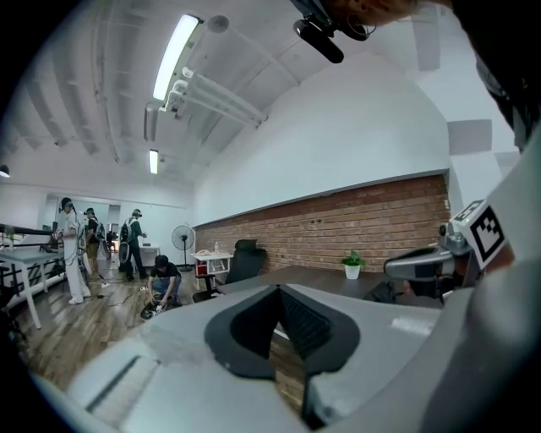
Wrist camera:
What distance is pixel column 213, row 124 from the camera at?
189.6 cm
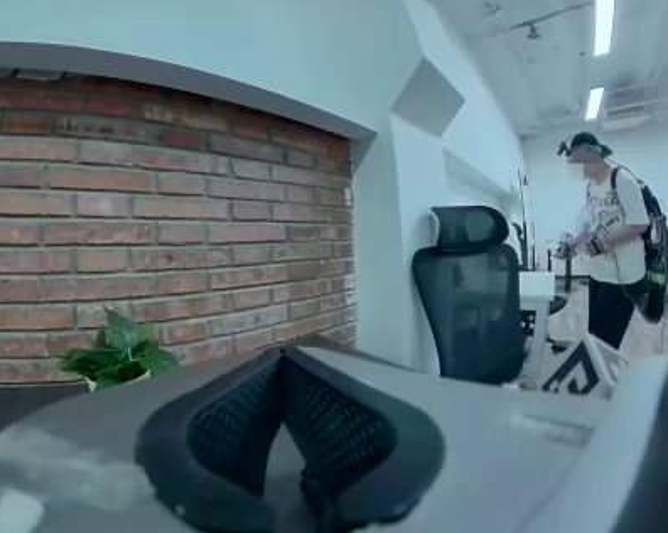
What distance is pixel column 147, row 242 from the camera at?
44.6 cm
